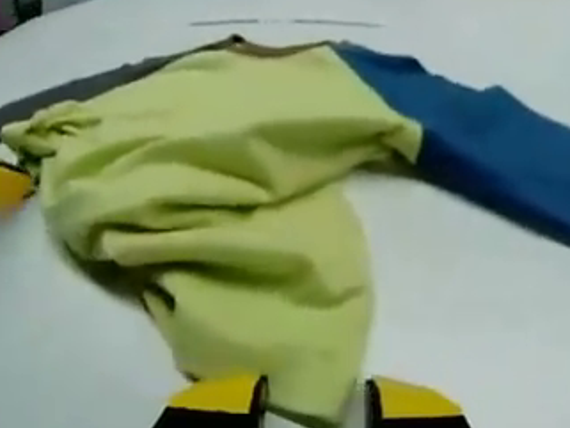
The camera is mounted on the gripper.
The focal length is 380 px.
The camera sees the point at (475,228) at a depth of 164 mm.
Seen from the camera, the point at (253,178) lies at a depth of 186 mm.
The point at (29,141) lies at roughly 232 mm from the camera.
The range from the camera to the point at (329,47) is 312 mm.
The distance between the camera and the point at (411,297) comes out to 143 mm.
For the point at (29,398) versus the point at (506,412), closer to the camera is the point at (506,412).
Going straight from the point at (253,178) to the point at (411,297) covers 94 mm.
